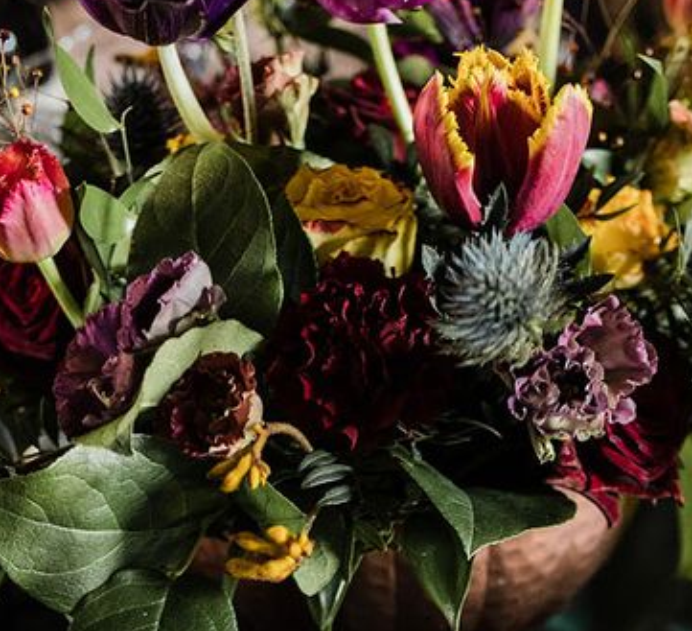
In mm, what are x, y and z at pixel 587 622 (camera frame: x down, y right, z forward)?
(143, 113, 763)

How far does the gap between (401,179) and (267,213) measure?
2.7 inches

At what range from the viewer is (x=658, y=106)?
1.92 feet

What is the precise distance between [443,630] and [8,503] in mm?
182

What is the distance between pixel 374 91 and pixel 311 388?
0.49ft

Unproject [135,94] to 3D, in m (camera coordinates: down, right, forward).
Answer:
(-0.08, -0.08, 0.63)

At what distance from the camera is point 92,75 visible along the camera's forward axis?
61 centimetres

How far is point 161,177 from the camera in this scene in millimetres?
534

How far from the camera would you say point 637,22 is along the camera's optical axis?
117cm

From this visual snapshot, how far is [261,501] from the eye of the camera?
1.67 feet

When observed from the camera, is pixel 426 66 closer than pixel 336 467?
No

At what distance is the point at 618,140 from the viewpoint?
60 cm

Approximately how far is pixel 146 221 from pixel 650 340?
0.56ft

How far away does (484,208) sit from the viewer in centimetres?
51

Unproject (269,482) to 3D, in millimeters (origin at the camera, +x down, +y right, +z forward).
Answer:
(53, -25, 527)

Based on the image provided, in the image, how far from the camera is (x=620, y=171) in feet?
1.96

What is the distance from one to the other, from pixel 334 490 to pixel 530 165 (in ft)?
0.39

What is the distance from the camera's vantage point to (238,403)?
0.48m

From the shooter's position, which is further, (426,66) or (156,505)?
(426,66)

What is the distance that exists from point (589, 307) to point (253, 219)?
0.36 ft
